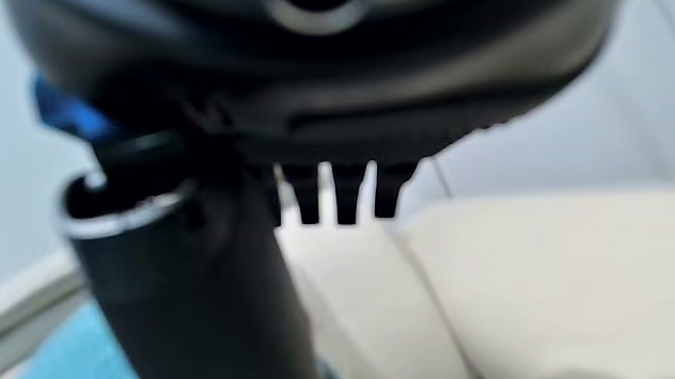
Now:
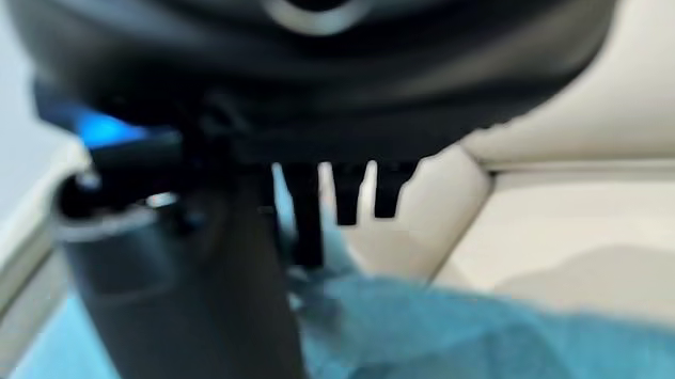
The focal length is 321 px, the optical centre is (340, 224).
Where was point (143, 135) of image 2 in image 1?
moved
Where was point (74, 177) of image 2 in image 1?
on the gripper
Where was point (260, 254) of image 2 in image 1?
on the gripper
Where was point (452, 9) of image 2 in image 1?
on the gripper
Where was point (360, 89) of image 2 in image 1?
on the gripper
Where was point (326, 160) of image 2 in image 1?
on the gripper
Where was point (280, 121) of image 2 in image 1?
on the gripper
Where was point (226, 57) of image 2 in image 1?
on the gripper
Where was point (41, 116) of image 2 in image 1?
on the gripper
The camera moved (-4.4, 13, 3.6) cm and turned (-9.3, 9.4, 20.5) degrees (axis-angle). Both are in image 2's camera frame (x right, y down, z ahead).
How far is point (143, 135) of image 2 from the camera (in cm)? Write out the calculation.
In image 1: it moved, so can't triangulate
Depth by eye ≈ 5.1 cm
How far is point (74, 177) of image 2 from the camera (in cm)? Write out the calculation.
In image 1: it moves with the camera, so can't triangulate
Depth by eye ≈ 5.4 cm
